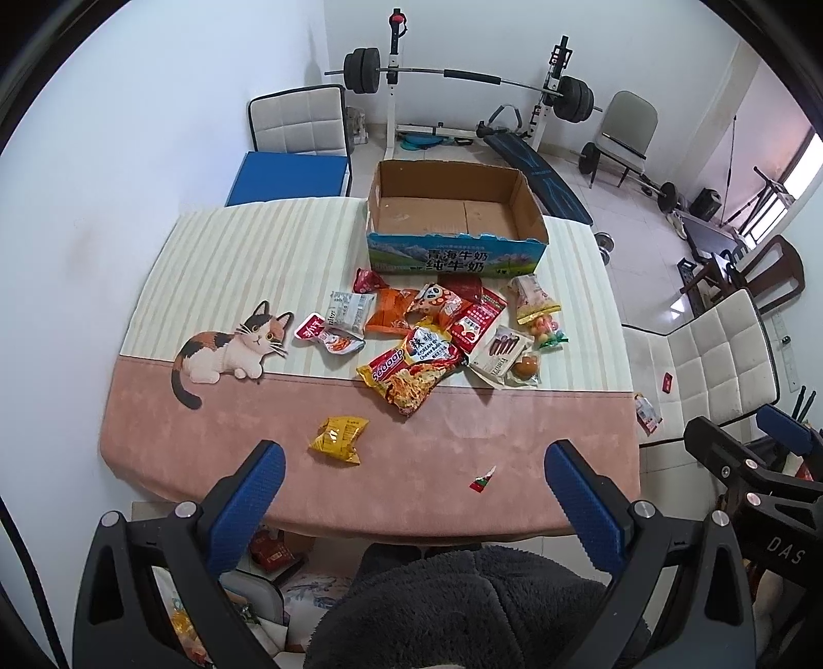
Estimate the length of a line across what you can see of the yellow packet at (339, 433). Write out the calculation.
Real span ≈ 6.8 cm
Edge pixels: (334, 458), (343, 415)
Apparent span = √((343 − 334)² + (458 − 415)²) = 44 px
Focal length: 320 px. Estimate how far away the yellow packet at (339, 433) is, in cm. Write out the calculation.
Depth = focal length × real span / apparent span = 320 × 6.8 / 44 = 49.5 cm
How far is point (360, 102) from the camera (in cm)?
174.9
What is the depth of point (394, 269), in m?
0.595
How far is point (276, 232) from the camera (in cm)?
66.3
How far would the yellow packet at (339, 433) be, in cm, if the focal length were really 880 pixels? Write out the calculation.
Depth = focal length × real span / apparent span = 880 × 6.8 / 44 = 136.0 cm
